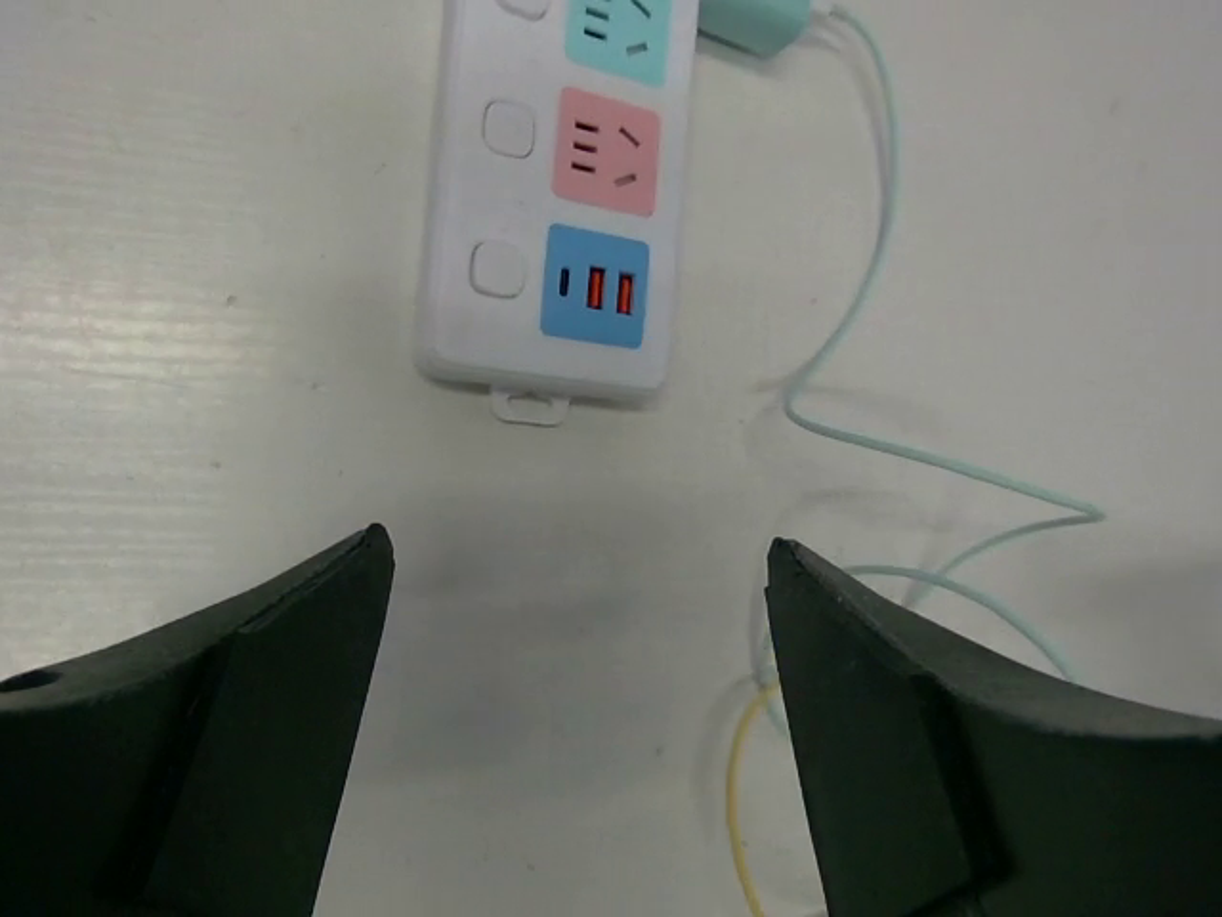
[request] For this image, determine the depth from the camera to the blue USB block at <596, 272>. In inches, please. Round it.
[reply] 9in
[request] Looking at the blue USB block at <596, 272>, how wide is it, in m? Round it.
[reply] 0.03m
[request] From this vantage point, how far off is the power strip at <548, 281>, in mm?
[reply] 224mm
